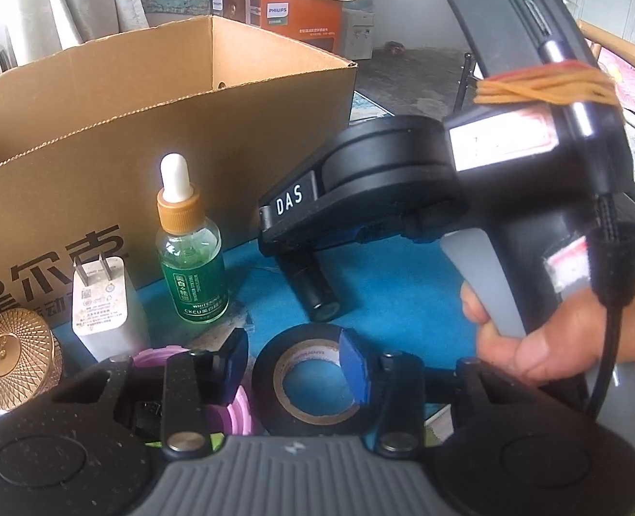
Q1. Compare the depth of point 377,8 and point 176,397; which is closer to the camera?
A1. Point 176,397

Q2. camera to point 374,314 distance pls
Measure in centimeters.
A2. ~22.1 cm

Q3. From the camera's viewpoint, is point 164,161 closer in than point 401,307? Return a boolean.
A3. True

